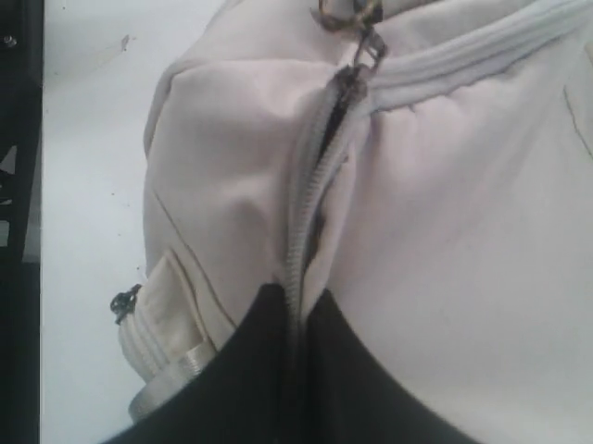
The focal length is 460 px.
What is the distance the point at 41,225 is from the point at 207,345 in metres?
0.258

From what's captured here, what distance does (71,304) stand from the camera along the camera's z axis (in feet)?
1.052

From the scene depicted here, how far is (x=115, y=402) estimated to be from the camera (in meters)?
0.299

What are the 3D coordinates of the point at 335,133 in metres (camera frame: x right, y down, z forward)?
(0.011, -0.018, 0.118)

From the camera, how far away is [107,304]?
318mm

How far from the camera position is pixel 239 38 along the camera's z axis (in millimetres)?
152

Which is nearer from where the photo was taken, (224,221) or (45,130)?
(224,221)

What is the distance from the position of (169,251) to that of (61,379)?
21.4 cm

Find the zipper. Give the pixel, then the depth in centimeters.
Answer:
(315, 185), 11.6 centimeters

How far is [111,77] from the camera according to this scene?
375 millimetres

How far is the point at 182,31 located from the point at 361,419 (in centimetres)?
37.8

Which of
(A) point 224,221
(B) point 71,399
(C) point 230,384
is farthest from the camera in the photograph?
(B) point 71,399

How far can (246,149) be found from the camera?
13.3 centimetres

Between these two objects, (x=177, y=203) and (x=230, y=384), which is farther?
(x=177, y=203)

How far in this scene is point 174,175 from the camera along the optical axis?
15.0 centimetres

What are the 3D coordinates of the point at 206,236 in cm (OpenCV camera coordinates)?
(-2.8, 1.0, 14.1)

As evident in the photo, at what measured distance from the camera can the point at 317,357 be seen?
0.282 feet

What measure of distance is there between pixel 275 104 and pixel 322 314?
6.2cm
